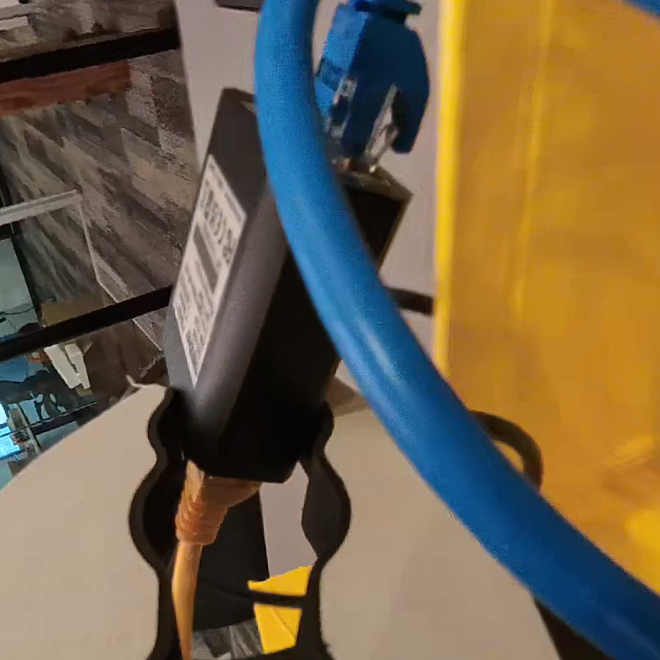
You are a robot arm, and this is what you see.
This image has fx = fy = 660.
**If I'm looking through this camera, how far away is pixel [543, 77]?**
About 18.4 centimetres.

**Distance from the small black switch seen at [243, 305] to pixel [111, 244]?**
roughly 390.1 centimetres

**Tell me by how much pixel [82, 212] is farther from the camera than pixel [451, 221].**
Close to 392.6 centimetres.

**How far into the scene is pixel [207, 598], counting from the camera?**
Roughly 118.6 centimetres from the viewpoint.

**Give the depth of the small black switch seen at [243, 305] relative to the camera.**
Roughly 10.0 centimetres.

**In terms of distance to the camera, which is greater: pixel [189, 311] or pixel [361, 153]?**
That would be pixel [189, 311].

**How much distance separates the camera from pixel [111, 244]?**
That's 376.2 centimetres.

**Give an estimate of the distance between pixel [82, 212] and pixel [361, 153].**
About 436.6 centimetres apart.

